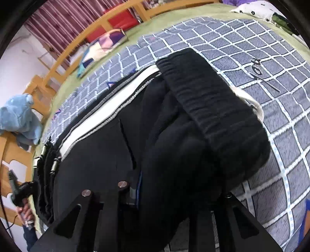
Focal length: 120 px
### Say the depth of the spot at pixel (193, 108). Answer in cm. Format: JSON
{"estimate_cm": 7.3}

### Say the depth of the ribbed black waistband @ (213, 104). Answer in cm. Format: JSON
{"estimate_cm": 7.1}

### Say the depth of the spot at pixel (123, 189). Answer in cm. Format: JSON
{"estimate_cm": 7.7}

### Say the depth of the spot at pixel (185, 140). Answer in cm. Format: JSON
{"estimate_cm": 7.6}

